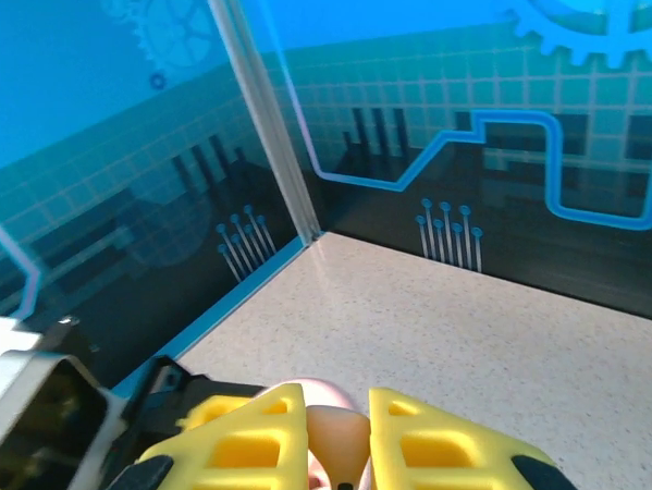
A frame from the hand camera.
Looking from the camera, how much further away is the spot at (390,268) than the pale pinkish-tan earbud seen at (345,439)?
Around 740mm deeper.
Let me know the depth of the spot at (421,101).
Its depth is about 639mm.
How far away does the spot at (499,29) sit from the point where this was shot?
Estimated at 508mm.
